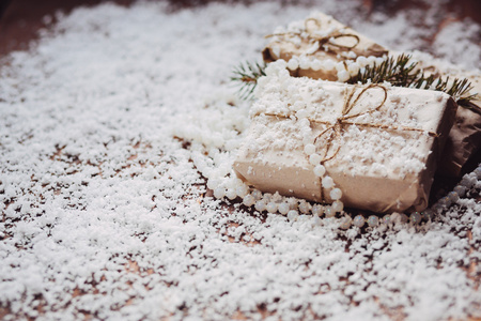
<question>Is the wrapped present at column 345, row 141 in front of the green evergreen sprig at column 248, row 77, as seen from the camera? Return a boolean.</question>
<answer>True</answer>
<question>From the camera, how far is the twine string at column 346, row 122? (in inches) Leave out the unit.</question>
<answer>20.4</answer>
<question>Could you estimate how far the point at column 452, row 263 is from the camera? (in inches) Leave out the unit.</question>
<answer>19.0</answer>
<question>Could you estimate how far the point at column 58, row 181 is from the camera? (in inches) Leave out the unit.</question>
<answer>22.6</answer>
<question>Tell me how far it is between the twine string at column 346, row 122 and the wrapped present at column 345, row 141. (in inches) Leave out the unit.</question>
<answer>0.7</answer>
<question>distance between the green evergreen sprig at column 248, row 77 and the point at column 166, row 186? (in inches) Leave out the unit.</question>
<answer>5.2</answer>
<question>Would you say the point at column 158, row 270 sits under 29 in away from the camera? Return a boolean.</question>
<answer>True</answer>
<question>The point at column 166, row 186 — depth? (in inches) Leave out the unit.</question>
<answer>22.1</answer>
